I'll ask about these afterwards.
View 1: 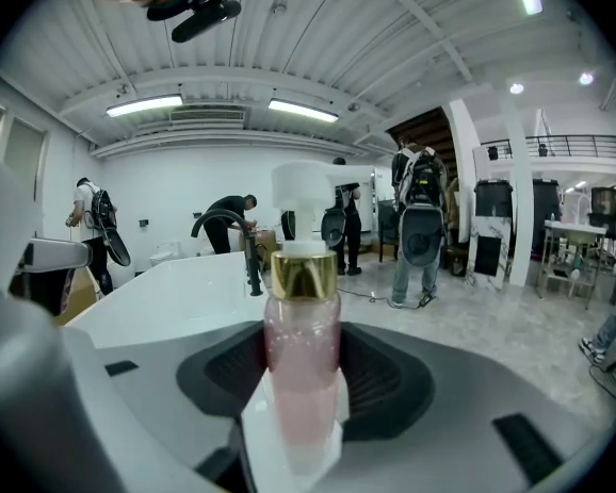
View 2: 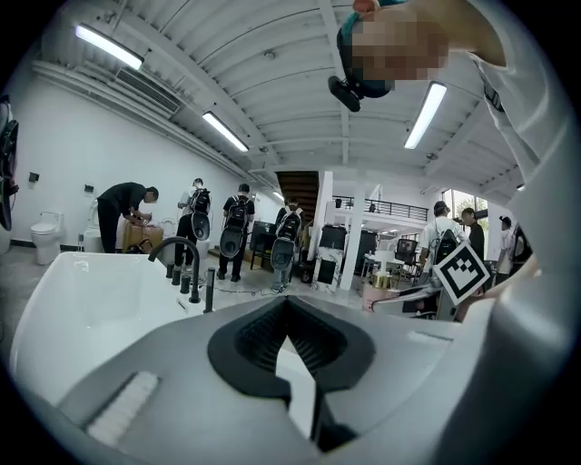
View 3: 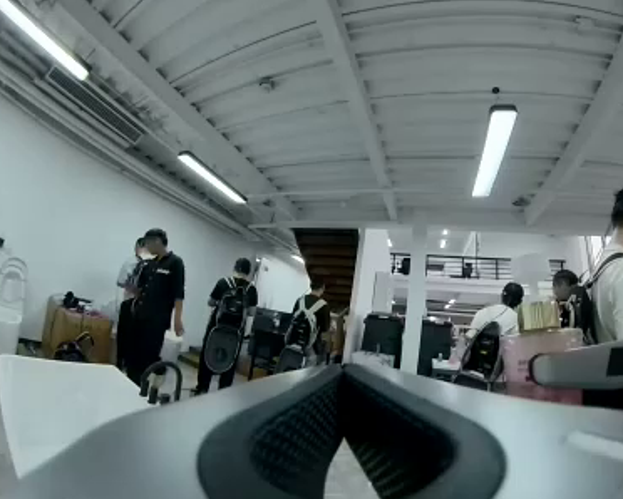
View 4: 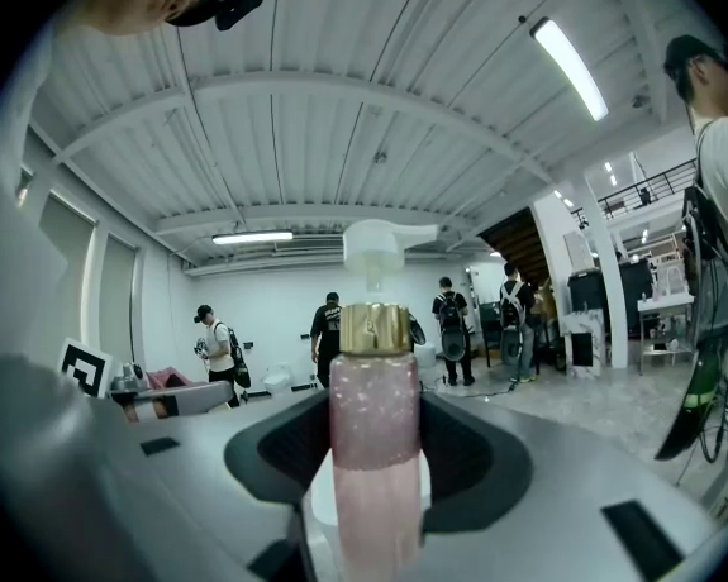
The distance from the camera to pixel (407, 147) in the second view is 1.61 m.
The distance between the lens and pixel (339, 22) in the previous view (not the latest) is 1.26 m.
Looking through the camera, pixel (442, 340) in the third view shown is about 3.21 m away.
